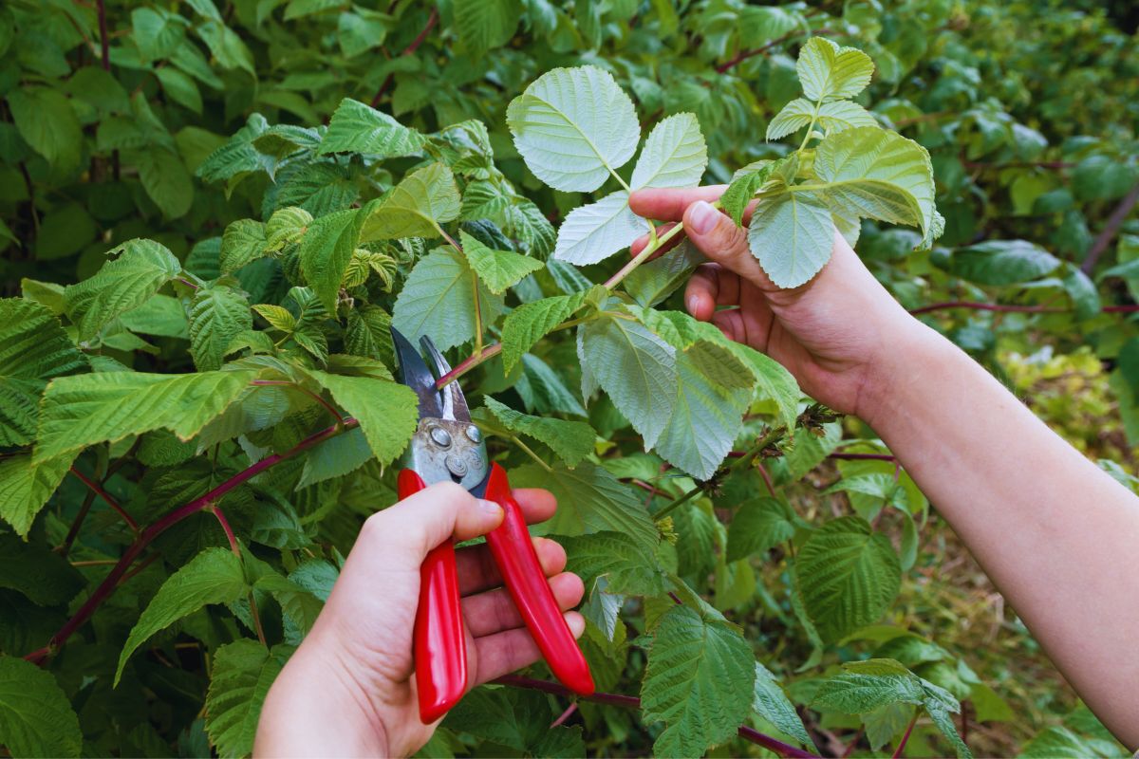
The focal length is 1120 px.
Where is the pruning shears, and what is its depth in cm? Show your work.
Position in the image: (508, 544)
Edges: (422, 340), (463, 691)
Apparent size = sqrt((463 - 422)**2 + (691 - 340)**2) = 353 px
Real size ~ 18.1 cm
Depth = focal length * real size / apparent size = 1120 * 18.1 / 353 = 57.4 cm
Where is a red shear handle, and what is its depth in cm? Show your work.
Position in the image: (438, 623)
Edges: (421, 478), (444, 712)
Apparent size = sqrt((444 - 421)**2 + (712 - 478)**2) = 235 px
Real size ~ 11.1 cm
Depth = focal length * real size / apparent size = 1120 * 11.1 / 235 = 52.9 cm
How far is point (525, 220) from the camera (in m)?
0.624
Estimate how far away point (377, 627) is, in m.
0.525
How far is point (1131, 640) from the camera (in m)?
0.601
